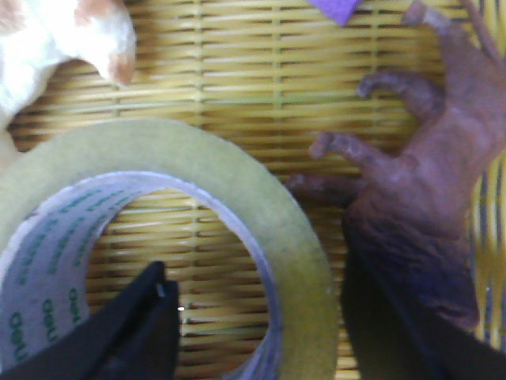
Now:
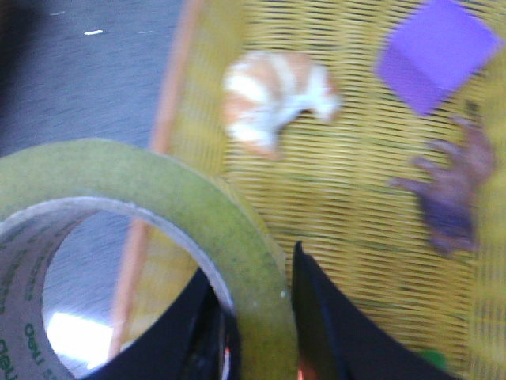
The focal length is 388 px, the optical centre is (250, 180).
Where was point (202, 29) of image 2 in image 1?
out of view
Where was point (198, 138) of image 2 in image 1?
out of view
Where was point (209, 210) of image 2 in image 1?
moved
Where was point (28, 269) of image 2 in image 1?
moved
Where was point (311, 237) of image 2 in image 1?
hidden
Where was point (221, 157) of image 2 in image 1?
out of view
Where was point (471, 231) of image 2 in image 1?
[472, 285]
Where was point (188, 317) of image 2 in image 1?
on the gripper
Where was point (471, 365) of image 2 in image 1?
out of view
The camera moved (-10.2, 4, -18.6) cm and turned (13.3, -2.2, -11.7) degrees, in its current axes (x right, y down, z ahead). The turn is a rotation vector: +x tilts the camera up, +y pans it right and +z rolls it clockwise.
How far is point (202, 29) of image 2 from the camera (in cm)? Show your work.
In image 1: out of view, so can't triangulate
Depth: about 31.8 cm
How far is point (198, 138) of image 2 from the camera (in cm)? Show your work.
In image 1: out of view, so can't triangulate
Depth: about 32.4 cm
